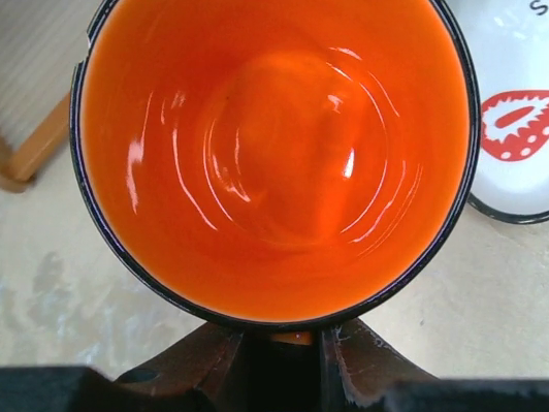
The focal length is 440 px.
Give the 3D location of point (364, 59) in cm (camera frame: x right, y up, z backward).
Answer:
(2.5, 4.0, -12.1)

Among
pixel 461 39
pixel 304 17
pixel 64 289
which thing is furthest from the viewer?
pixel 64 289

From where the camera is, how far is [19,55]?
0.398 meters

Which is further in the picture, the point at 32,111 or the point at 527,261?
the point at 32,111

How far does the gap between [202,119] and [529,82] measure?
23.9 cm

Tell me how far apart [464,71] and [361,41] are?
0.036 meters

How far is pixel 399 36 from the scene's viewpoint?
0.340ft

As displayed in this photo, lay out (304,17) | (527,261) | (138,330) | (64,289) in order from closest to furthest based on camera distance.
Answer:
(304,17) → (527,261) → (138,330) → (64,289)

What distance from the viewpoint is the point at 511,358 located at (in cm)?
26.4

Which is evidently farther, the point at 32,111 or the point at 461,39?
the point at 32,111

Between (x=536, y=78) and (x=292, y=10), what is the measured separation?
229mm

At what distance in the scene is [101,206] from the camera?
0.098m

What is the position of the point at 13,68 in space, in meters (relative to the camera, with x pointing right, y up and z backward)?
(-0.221, 0.117, -0.399)

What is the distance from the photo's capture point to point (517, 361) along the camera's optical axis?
0.861 ft

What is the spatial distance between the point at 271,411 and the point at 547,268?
0.759 feet

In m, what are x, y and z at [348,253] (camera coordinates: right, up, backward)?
(0.020, -0.013, -0.120)

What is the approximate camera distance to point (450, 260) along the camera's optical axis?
0.281 metres

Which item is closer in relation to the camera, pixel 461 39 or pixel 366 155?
pixel 461 39

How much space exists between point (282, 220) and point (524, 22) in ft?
0.817

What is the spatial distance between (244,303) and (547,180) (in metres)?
0.244

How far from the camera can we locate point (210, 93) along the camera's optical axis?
0.133 metres

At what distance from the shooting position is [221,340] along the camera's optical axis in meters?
0.091

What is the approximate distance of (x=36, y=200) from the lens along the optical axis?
15.11 inches
